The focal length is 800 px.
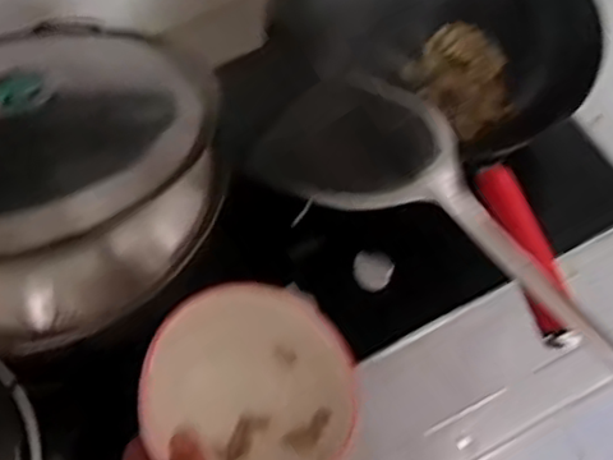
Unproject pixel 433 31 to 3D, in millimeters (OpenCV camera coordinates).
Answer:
(143, -225, 887)

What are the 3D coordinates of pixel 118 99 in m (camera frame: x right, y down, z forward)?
(-0.158, -0.111, 0.667)

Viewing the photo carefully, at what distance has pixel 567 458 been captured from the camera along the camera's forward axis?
136.2 centimetres

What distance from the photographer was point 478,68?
0.87 metres

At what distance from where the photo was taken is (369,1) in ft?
2.82

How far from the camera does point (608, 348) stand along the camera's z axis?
46.7 cm

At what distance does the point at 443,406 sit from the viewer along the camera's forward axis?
55.68 inches

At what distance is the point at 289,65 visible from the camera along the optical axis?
75.9 cm

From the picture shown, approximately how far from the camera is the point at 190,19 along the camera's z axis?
3.279ft

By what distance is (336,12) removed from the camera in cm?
85.3

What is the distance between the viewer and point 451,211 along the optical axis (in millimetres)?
461

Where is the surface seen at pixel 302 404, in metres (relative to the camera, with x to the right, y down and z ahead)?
(-0.003, 0.119, 0.555)
